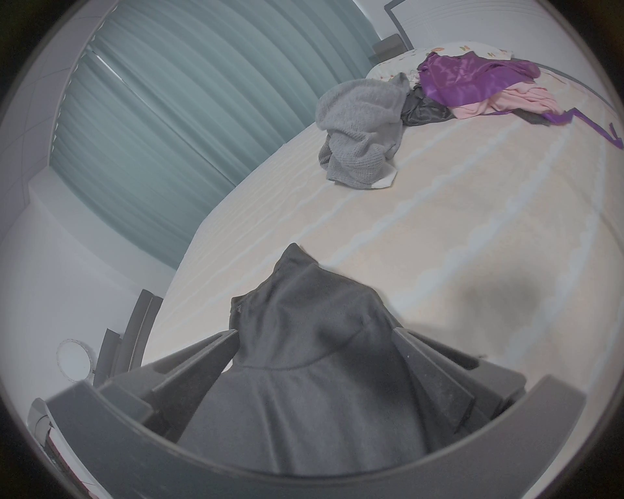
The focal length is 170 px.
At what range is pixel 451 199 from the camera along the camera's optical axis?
0.14 m

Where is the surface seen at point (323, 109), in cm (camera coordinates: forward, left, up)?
(24.5, -2.1, 24.7)

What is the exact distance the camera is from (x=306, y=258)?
0.666 feet

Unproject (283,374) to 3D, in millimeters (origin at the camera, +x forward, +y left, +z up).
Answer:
(134, 26, -117)

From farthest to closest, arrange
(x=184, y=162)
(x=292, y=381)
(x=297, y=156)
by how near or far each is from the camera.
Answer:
(x=184, y=162), (x=297, y=156), (x=292, y=381)

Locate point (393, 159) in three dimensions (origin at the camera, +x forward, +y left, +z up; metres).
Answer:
(0.224, -0.126, 0.138)

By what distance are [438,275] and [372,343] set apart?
2.90 inches

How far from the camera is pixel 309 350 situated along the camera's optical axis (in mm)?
135

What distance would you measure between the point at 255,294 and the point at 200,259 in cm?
48.6

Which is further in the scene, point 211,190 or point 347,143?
point 211,190

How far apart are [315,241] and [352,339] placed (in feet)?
0.44

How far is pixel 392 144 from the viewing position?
0.770 ft

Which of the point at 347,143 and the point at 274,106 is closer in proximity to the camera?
the point at 347,143

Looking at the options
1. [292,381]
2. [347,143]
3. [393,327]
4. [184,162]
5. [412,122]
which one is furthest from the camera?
[184,162]

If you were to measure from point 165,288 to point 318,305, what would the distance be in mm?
2603

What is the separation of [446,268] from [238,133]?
152.3 centimetres

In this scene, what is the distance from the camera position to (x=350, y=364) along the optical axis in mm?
111

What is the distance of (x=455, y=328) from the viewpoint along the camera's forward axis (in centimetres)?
8.6

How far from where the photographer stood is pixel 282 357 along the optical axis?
145mm

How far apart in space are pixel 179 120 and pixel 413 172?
1662 millimetres

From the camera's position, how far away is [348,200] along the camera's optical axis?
0.23 metres

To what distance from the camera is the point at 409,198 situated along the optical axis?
0.555ft

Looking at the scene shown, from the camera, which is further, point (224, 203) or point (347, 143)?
point (224, 203)
